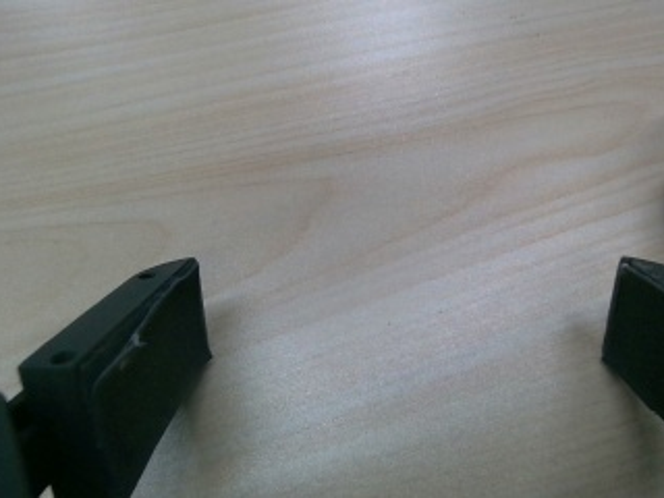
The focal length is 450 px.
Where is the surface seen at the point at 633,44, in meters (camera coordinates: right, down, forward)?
(0.098, -0.067, 0.139)

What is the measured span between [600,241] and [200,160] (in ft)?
0.35

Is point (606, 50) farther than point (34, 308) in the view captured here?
Yes

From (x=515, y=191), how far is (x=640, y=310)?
4.9 centimetres

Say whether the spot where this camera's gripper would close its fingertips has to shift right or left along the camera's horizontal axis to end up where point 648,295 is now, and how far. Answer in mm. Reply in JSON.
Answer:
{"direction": "right", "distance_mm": 36}

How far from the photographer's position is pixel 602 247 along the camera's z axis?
0.11 meters

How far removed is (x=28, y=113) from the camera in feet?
0.45

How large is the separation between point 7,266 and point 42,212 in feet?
0.05

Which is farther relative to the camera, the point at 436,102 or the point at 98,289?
the point at 436,102

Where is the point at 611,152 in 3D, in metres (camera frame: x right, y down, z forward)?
(0.078, -0.027, 0.120)

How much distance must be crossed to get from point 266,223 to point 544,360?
7.3cm

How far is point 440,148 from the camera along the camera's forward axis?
4.87 inches

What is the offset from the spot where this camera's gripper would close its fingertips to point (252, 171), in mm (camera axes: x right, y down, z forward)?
(-38, -29, 11)

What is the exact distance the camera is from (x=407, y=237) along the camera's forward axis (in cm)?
11.1

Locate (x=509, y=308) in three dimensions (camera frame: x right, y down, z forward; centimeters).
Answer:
(4.1, 1.4, 10.1)

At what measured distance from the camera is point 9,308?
0.358 feet

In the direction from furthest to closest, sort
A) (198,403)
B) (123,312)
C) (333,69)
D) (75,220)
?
(333,69) → (75,220) → (198,403) → (123,312)

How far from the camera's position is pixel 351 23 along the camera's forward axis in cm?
15.0

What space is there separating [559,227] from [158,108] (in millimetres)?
117

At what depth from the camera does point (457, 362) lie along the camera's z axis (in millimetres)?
97

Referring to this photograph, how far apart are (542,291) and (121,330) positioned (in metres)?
0.09

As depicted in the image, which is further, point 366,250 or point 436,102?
point 436,102

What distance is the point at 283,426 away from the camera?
0.306ft

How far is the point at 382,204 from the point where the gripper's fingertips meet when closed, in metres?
0.02

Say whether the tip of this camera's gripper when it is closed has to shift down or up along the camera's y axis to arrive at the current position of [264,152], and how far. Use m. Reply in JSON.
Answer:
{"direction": "up", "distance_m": 0.034}

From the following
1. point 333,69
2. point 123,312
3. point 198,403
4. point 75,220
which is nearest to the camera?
point 123,312

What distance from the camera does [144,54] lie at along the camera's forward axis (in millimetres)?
147
